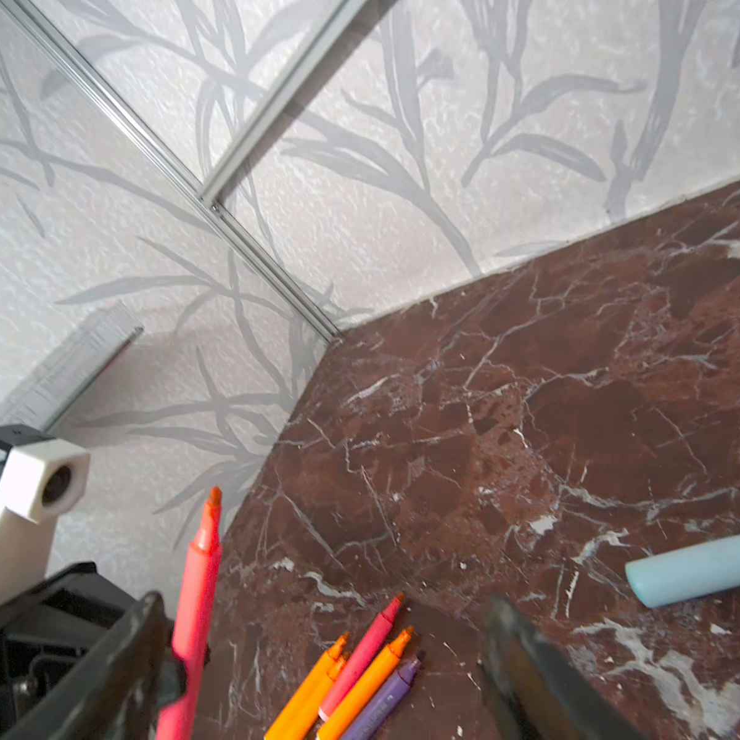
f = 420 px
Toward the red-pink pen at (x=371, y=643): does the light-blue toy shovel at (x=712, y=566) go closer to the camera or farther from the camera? Farther
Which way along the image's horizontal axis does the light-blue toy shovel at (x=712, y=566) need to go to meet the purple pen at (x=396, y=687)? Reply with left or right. Left
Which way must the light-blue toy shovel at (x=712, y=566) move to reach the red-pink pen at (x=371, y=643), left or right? Left
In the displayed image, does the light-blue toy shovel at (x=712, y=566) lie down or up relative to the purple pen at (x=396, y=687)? Up
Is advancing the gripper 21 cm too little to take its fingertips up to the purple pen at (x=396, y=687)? No
